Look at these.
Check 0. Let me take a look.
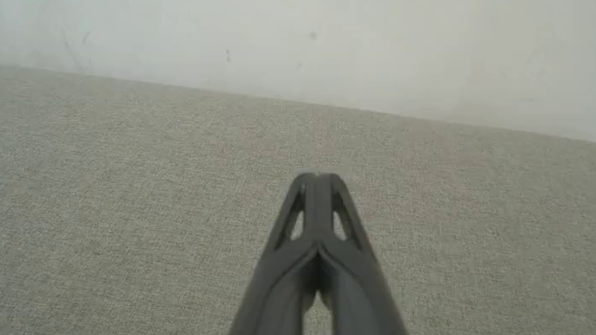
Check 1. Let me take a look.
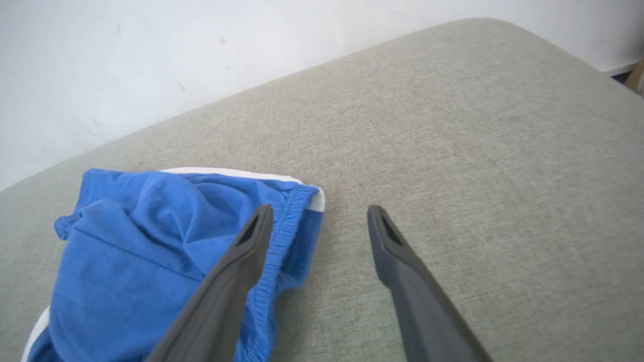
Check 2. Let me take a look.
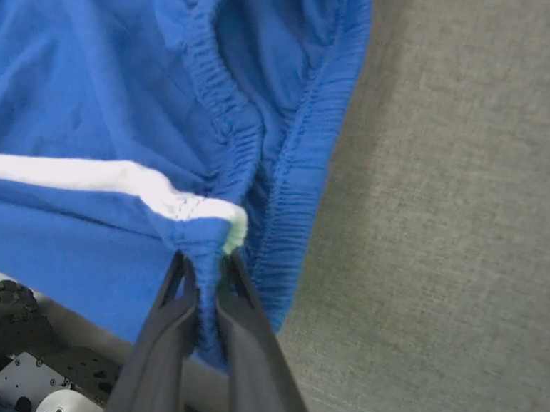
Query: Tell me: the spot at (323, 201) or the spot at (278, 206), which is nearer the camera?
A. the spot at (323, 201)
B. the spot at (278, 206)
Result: B
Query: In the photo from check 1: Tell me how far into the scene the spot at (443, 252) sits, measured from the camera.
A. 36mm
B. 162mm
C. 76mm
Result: B
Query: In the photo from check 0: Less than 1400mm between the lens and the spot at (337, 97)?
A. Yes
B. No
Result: A
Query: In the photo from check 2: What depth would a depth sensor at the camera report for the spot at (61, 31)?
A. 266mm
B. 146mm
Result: B
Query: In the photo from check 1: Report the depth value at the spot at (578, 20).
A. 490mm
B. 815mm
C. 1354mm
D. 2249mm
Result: A
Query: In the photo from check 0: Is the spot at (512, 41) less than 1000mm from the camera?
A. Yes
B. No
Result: A
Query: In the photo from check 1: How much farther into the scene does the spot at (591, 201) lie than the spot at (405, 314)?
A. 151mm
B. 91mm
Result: B
